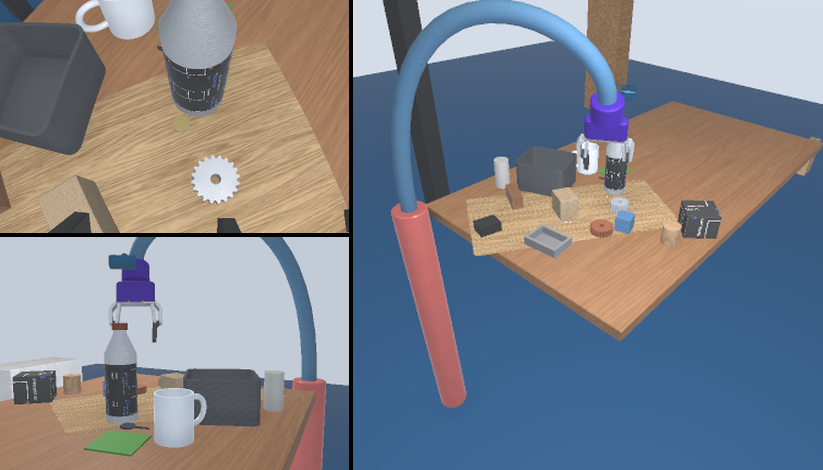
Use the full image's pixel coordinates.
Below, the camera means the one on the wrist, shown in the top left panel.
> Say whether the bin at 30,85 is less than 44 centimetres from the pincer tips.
Yes
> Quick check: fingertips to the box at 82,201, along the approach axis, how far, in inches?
3.5 inches forward.
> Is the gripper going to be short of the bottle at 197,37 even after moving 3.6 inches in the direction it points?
No
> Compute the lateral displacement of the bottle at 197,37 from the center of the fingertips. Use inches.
It comes to 1.1 inches to the right.
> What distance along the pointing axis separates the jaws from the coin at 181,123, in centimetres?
About 17.4 centimetres.
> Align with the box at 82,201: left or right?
That's left.
